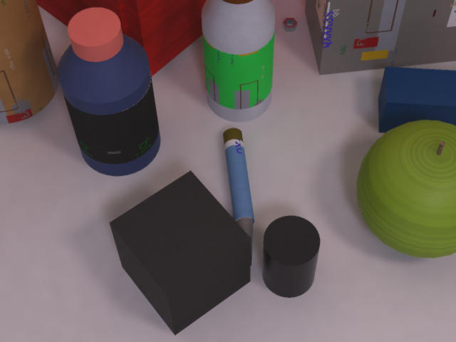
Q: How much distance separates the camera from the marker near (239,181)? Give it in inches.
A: 20.6
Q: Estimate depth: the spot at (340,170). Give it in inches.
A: 21.3
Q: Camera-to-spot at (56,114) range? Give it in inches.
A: 22.5
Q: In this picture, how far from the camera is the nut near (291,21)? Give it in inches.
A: 24.1
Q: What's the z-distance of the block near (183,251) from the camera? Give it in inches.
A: 17.6
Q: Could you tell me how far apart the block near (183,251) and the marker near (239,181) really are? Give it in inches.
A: 3.6
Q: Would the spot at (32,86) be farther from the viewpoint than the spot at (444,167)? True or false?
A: True.
